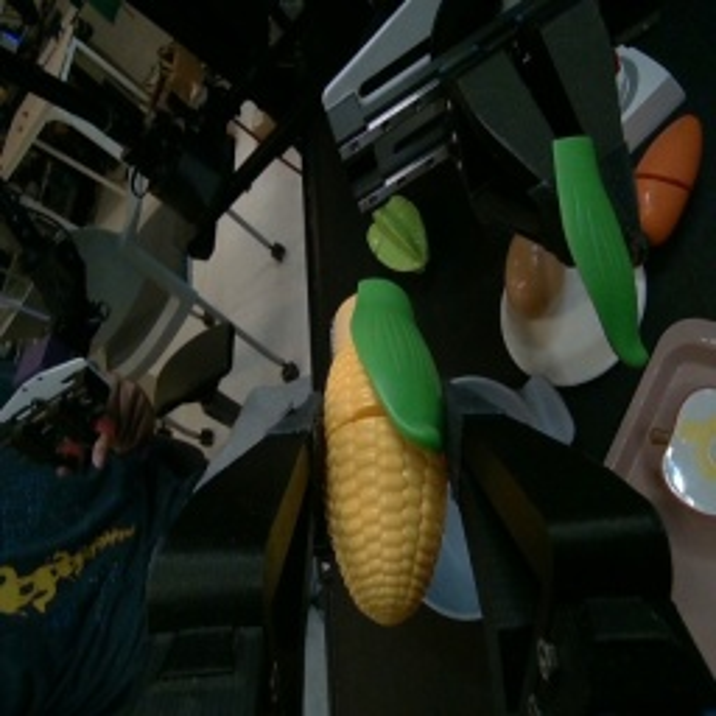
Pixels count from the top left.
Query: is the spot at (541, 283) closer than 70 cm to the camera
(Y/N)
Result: Y.
